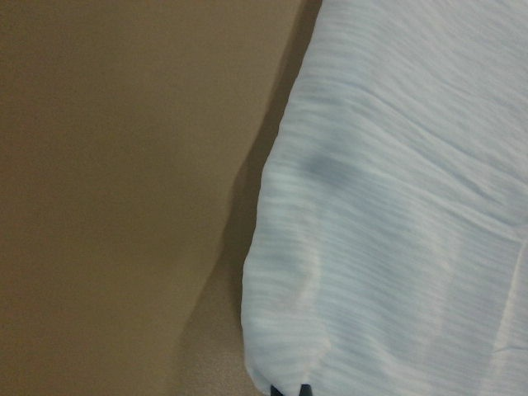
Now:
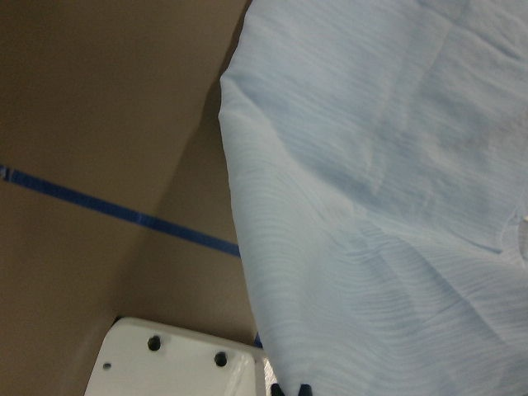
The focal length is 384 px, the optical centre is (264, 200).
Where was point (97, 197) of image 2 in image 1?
out of view
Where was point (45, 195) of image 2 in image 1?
out of view
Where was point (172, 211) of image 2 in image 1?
out of view
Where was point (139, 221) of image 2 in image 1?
out of view
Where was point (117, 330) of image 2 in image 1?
out of view
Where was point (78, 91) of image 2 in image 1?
out of view
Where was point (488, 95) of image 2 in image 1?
out of view
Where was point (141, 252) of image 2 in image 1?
out of view
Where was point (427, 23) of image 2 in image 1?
out of view
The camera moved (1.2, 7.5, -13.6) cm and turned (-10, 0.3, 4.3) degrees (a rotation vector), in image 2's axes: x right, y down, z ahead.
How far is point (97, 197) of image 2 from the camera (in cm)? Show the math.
Match in image 1: out of view, so can't triangulate
Depth ≈ 30.1 cm
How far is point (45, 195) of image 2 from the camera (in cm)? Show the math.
Match in image 1: out of view, so can't triangulate
Depth ≈ 29.2 cm
